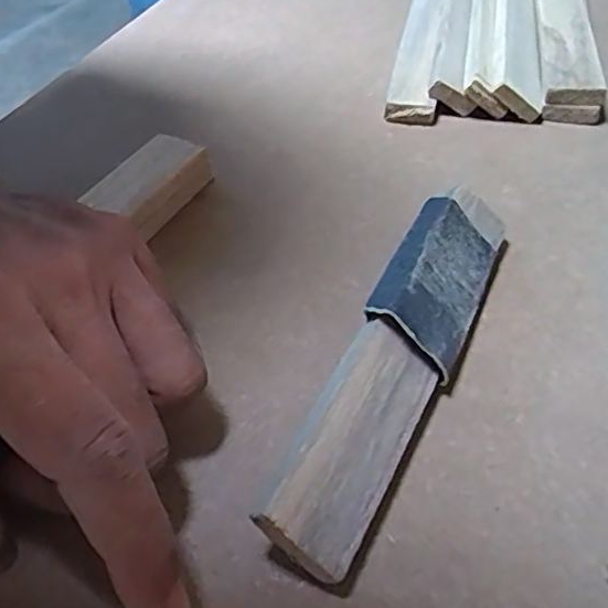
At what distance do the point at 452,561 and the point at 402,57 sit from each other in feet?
0.904

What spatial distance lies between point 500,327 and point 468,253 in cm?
2.8

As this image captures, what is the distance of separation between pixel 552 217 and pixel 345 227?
8.5 centimetres

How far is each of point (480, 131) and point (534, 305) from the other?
0.120m

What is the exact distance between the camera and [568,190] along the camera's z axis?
28.3 centimetres

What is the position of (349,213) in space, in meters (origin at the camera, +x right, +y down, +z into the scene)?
(0.019, -0.040, 0.278)

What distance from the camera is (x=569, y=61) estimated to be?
332mm

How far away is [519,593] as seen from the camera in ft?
0.566

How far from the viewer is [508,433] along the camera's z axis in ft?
0.671

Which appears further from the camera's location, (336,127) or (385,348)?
(336,127)

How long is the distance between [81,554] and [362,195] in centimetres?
17.9

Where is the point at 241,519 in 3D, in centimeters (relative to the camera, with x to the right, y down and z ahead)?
(-1.8, 6.0, 18.8)

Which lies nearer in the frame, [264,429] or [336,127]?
[264,429]

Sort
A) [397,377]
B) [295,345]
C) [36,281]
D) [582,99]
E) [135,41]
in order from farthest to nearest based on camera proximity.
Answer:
1. [135,41]
2. [582,99]
3. [295,345]
4. [397,377]
5. [36,281]

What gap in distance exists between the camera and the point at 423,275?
0.215m

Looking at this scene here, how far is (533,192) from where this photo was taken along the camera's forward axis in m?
0.282

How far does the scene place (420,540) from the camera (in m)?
0.183

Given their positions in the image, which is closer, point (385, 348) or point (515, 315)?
point (385, 348)

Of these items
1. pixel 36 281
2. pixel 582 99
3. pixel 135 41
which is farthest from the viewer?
pixel 135 41

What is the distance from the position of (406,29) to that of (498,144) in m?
0.115

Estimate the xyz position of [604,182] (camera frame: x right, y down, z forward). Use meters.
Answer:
(0.132, -0.054, 0.287)

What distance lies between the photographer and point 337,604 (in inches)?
6.79

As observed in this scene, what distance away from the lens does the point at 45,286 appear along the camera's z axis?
0.165 m
